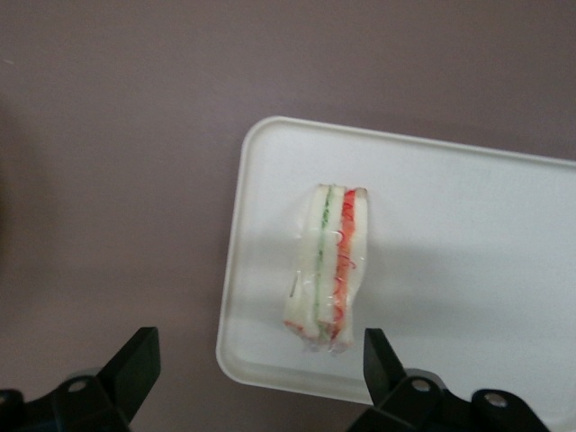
**Give the pixel coordinates of a cream tray. (Use none if it's out of view.)**
(449, 233)

**does the sandwich exceed 71 cm in distance from the camera
Answer yes or no. (Use none if it's out of view.)**
no

**depth from camera for pixel (342, 13)
(Unit: cm) A rough figure will do. Answer in a sentence.**
It's roughly 31 cm from the lens.

**What's the z-distance of pixel (508, 317) from the camera? (Unit: cm) A rough figure will do. Answer in a sentence.**
The depth is 34 cm.

